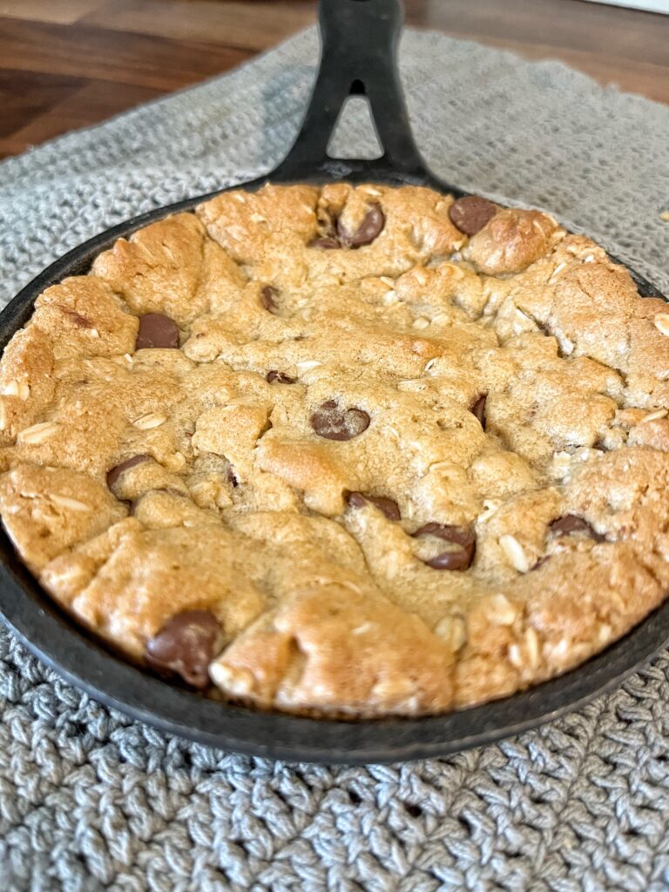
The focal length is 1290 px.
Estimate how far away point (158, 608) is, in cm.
27.7
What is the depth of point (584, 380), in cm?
34.4
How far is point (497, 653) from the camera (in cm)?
27.5
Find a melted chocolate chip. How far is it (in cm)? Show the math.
Location: (185, 645)
Opposite edges: (168, 669), (212, 614)
Apparent size = sqrt((212 - 168)^2 + (669 - 614)^2) = 70 px
Physical size ≈ 1.5 cm
Depth = focal length * physical size / apparent size = 1290 * 1.5 / 70 = 27.6 cm
